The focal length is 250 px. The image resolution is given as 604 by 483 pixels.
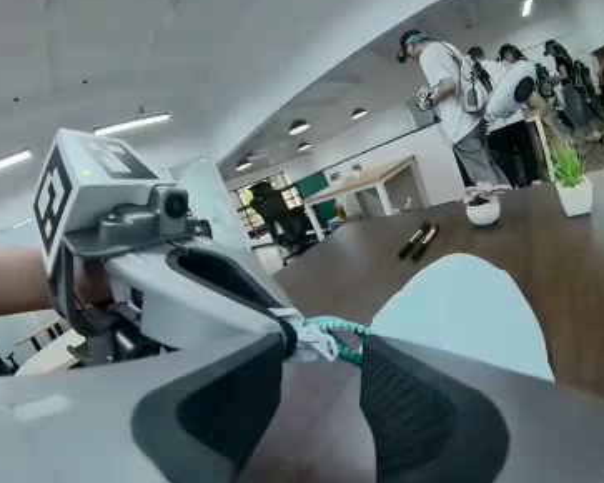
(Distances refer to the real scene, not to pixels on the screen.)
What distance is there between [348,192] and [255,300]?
215.9cm

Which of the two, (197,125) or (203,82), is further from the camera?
(197,125)

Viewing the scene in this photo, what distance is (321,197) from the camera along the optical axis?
2.480m

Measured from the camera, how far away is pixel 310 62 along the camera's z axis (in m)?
2.797

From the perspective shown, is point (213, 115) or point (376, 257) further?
point (213, 115)

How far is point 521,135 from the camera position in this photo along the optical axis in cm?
170.2

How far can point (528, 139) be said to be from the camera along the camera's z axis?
1674 millimetres

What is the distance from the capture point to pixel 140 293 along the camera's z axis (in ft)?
0.393

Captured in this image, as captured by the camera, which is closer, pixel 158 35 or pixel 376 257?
pixel 376 257

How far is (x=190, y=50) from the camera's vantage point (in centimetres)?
285.9

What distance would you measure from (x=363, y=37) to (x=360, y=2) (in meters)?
0.413

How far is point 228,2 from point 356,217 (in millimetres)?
3265

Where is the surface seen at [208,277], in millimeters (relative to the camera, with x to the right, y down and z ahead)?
(-62, 25, 165)

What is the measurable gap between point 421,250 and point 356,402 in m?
0.307

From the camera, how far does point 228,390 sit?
0.073 m

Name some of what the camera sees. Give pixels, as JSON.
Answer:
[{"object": "teal zipper cord", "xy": [345, 335]}]

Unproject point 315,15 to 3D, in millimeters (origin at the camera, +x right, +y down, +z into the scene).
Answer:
(113, -2761, 2381)

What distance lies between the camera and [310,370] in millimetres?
294
